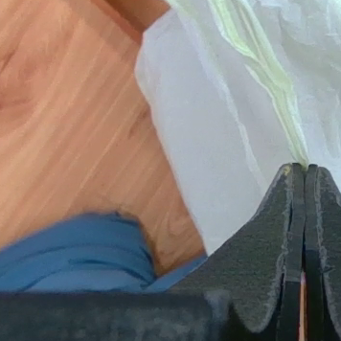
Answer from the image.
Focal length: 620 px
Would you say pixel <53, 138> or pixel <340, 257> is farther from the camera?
pixel <53, 138>
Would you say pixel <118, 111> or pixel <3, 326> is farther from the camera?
pixel <118, 111>
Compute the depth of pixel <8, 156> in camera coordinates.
52.1 cm
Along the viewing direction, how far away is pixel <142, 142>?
49.4 cm
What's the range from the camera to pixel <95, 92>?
50.9 cm
